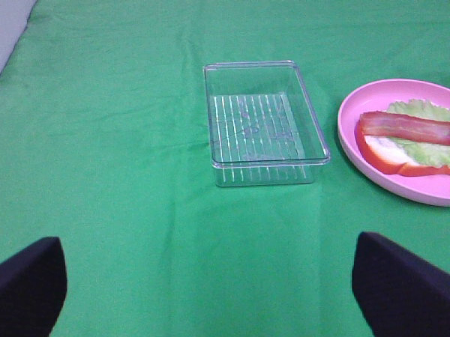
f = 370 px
Question: From the wrist camera view, how far is the plate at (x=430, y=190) from the fingertips?
1: 0.202 metres
2: 0.818 metres
3: 0.406 metres
Answer: 3

